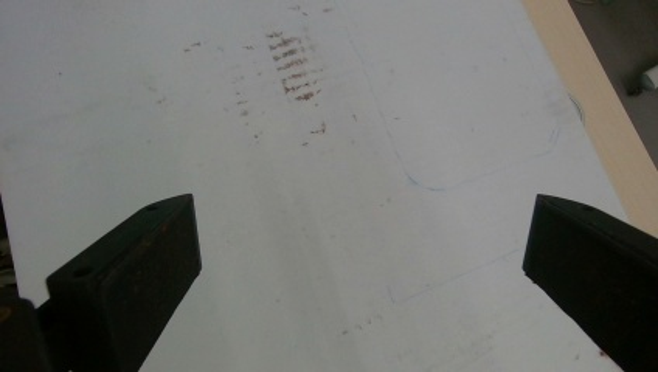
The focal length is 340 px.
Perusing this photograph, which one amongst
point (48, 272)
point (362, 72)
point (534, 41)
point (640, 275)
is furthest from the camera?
point (534, 41)

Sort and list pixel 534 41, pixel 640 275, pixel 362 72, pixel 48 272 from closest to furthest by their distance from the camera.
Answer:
pixel 640 275 → pixel 48 272 → pixel 362 72 → pixel 534 41

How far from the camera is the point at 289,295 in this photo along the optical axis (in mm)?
260

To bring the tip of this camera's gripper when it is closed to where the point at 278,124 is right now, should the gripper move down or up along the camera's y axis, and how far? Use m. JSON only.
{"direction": "up", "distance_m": 0.061}

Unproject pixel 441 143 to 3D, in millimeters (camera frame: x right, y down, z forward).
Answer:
(105, -40, 311)

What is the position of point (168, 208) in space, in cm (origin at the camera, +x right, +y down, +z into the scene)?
(-3.9, 0.5, 8.3)

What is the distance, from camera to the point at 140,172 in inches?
10.29

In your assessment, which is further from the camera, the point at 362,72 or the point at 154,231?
the point at 362,72

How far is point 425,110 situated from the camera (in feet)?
1.035

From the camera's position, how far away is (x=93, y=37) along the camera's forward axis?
27.8 cm

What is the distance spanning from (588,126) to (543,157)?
0.313 feet

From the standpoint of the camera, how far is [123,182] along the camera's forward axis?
258 millimetres

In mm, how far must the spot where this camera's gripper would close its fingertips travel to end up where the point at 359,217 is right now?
172

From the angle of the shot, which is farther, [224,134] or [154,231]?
[224,134]

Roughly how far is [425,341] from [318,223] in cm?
12.8

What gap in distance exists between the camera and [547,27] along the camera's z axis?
0.384m

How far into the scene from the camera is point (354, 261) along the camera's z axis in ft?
0.898

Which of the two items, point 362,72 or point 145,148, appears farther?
point 362,72

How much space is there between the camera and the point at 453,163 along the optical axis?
0.308 m

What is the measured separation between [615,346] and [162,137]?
0.944 ft

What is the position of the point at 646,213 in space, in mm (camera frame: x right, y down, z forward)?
(336, 28, 353)

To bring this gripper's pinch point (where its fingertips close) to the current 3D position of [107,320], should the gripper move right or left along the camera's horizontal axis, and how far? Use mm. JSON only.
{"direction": "left", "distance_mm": 46}

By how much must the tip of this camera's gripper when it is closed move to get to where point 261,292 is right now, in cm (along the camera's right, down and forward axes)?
(-5.9, 7.2, 14.5)

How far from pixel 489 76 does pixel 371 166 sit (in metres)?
0.161

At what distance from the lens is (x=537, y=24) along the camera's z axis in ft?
1.254

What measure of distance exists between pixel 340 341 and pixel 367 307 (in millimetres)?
33

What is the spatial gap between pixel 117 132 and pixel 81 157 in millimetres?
31
